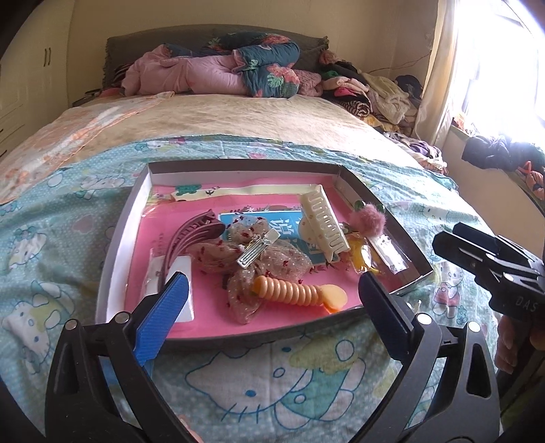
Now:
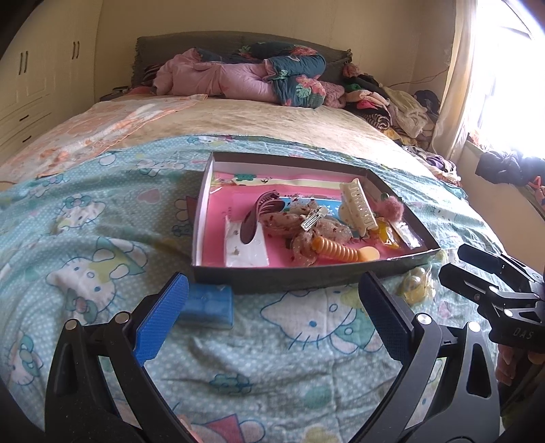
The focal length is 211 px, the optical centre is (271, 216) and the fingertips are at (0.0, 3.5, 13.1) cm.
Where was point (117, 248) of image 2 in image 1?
[48, 293]
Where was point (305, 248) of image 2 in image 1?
[244, 291]
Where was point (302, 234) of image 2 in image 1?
[240, 273]
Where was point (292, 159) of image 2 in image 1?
[244, 161]
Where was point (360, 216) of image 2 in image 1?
[325, 237]
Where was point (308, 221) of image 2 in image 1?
[248, 254]
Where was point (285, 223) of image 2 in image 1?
[220, 257]
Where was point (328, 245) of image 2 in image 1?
[273, 288]
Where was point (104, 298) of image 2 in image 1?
[42, 349]
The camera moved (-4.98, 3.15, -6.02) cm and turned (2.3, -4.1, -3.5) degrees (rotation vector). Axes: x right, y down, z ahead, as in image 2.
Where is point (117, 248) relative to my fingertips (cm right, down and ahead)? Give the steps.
In image 1: (48, 293)
Lens distortion: too large to triangulate
Estimated depth ≈ 17.3 cm
Right of the camera ≈ -16.0 cm
Down from the camera ≈ 3.3 cm
From the fingertips = (right, down, depth) - fingertips = (-16.0, 3.3, 17.3) - (0.0, 3.5, 13.1) = (-16.0, -0.2, 4.2) cm
Would the fingertips close on that exact spot? no
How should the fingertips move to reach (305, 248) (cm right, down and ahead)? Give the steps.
In image 1: (244, 291)
Lens distortion: small
Without the rotation = (244, 291) rotated by (-2.3, 4.1, 3.5) degrees = (254, 299)
Parallax in x = 254 - 305 = -51 px
Pixels from centre = 254 - 271 = -17 px
Depth = (focal length × move right - pixels from centre × move ahead) / parallax = (211 × (-4.98) - (-17) × (-6.02)) / (-51) = (-1050.78 - 102.34) / (-51) = -1153.12 / (-51) = 22.6 cm
Right of the camera = (x - centre x) × depth / focal length = (305 - 271) × 22.6 / 211 = 3.6 cm
Down from the camera = (y - centre y) × depth / focal length = (248 - 216) × 22.6 / 211 = 3.4 cm
From the fingertips = (right, down, depth) - fingertips = (3.6, 3.4, 22.6) - (0.0, 3.5, 13.1) = (3.6, -0.1, 9.5) cm
Would the fingertips close on that exact spot? no
